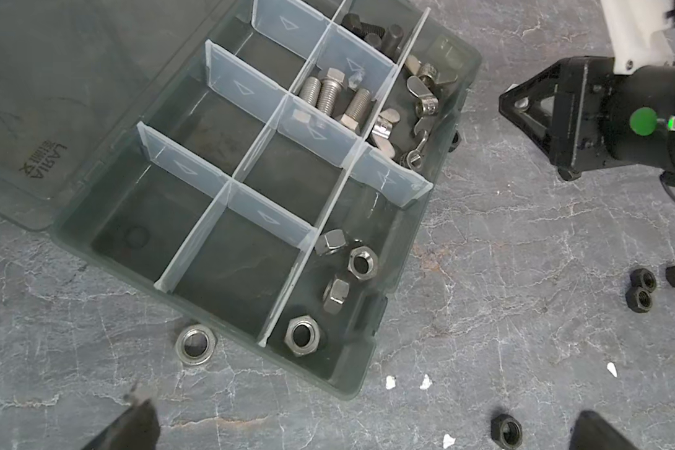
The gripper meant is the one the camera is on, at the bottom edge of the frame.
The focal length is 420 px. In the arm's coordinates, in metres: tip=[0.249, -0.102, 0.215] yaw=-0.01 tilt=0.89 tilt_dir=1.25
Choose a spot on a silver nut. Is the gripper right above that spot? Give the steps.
Silver nut: pixel (363, 259)
Going straight down, the gripper lands at: (248, 385)
Gap right in the image: about 0.080 m
Gap up in the image: about 0.084 m
Image right, in the arm's axes = (cos(yaw), sin(yaw)) = (cos(-0.01), sin(-0.01)) = (1.000, -0.010)
Image up, in the arm's axes = (-sin(yaw), cos(yaw)) = (0.010, 1.000)
Move = gap right * image right + gap up * image up = 0.080 * (1.000, -0.010) + 0.084 * (0.010, 1.000) = (0.081, 0.083) m
Goal = tip + move = (0.249, -0.102) + (0.081, 0.083) = (0.330, -0.019) m
Distance to move = sqrt(0.081^2 + 0.083^2) = 0.116 m
Lined up (within 0.02 m)? 0.116 >= 0.02, so no
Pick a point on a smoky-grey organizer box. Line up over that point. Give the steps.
Smoky-grey organizer box: pixel (78, 47)
Going straight down, the gripper lands at: (248, 385)
Gap right in the image: about -0.143 m
Gap up in the image: about 0.220 m
Image right, in the arm's axes = (cos(yaw), sin(yaw)) = (cos(-0.01), sin(-0.01)) = (1.000, -0.010)
Image up, in the arm's axes = (-sin(yaw), cos(yaw)) = (0.010, 1.000)
Move = gap right * image right + gap up * image up = -0.143 * (1.000, -0.010) + 0.220 * (0.010, 1.000) = (-0.141, 0.221) m
Goal = tip + move = (0.249, -0.102) + (-0.141, 0.221) = (0.108, 0.119) m
Distance to move = sqrt((-0.141)^2 + 0.221^2) = 0.262 m
Lined up to begin with (within 0.02 m)? 0.262 >= 0.02, so no
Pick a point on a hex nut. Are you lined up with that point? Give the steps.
Hex nut: pixel (338, 286)
Going straight down, the gripper lands at: (248, 385)
Gap right in the image: about 0.053 m
Gap up in the image: about 0.060 m
Image right, in the arm's axes = (cos(yaw), sin(yaw)) = (cos(-0.01), sin(-0.01)) = (1.000, -0.010)
Image up, in the arm's axes = (-sin(yaw), cos(yaw)) = (0.010, 1.000)
Move = gap right * image right + gap up * image up = 0.053 * (1.000, -0.010) + 0.060 * (0.010, 1.000) = (0.054, 0.059) m
Goal = tip + move = (0.249, -0.102) + (0.054, 0.059) = (0.303, -0.043) m
Distance to move = sqrt(0.054^2 + 0.059^2) = 0.080 m
Lined up (within 0.02 m)? 0.080 >= 0.02, so no
